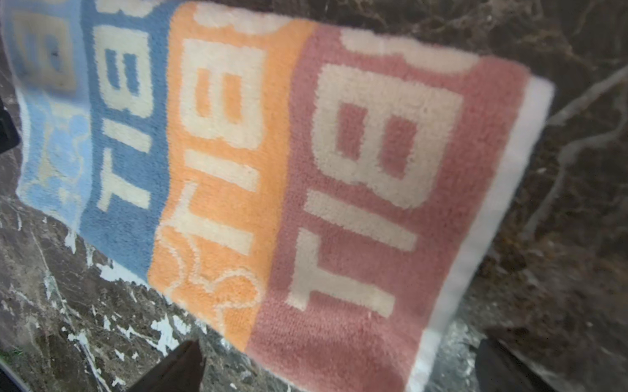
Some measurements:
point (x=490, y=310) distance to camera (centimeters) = 9.8
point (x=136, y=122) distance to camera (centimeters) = 14.1
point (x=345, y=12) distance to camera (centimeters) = 10.5
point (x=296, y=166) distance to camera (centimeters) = 10.4
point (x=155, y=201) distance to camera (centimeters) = 14.6
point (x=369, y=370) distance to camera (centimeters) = 10.5
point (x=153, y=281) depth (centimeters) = 15.5
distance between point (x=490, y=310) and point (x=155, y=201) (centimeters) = 15.3
